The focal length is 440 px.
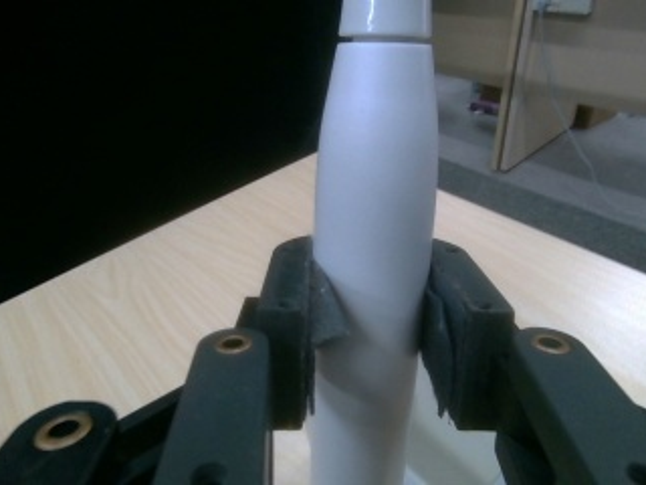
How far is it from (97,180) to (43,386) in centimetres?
42.7

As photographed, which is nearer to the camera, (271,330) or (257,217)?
(271,330)

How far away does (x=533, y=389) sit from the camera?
0.061 metres

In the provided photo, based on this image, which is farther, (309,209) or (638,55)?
(638,55)

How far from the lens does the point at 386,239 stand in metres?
0.085

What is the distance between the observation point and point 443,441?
0.286 m

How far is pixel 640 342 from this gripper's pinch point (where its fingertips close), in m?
0.336

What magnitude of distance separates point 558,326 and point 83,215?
68.1 cm

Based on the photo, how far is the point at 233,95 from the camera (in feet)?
2.700

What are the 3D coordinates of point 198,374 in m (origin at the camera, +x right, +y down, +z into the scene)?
(-0.018, 0.019, 0.062)

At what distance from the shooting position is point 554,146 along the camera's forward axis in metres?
2.047

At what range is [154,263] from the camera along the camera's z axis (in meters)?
0.467

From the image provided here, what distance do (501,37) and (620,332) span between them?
1.590 metres

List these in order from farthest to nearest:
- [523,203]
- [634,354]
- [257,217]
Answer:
[523,203] > [257,217] > [634,354]

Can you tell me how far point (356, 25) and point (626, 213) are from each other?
6.273ft

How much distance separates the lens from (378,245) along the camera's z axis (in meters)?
0.085

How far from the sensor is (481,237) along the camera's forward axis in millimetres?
457

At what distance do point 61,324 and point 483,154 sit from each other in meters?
1.955

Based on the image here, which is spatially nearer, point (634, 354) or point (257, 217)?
point (634, 354)

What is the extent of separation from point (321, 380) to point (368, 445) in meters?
0.019

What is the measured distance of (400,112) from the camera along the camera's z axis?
79 mm

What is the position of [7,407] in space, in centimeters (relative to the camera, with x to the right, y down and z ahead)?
(-24.8, 12.9, 34.2)

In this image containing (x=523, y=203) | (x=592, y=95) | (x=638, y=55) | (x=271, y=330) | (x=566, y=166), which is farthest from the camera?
(x=566, y=166)

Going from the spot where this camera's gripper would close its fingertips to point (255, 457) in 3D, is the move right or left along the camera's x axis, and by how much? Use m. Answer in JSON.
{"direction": "left", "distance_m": 0.017}

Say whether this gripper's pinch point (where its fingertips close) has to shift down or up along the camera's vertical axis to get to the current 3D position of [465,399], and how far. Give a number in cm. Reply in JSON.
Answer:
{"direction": "down", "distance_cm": 2.1}

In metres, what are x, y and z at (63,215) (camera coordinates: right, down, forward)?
(-0.403, -0.043, 0.679)

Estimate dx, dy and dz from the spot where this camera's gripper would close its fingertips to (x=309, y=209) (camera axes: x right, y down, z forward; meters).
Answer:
(-0.025, -0.046, 0.411)
